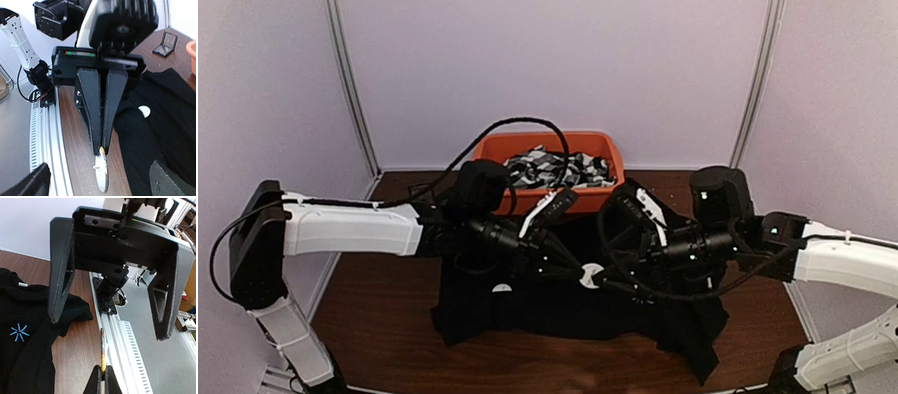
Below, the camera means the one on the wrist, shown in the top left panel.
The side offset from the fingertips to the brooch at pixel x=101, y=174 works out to 1 mm to the right.
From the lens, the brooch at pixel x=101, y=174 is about 103 mm away.
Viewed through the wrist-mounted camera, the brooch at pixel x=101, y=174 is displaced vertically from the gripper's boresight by 13 mm down.
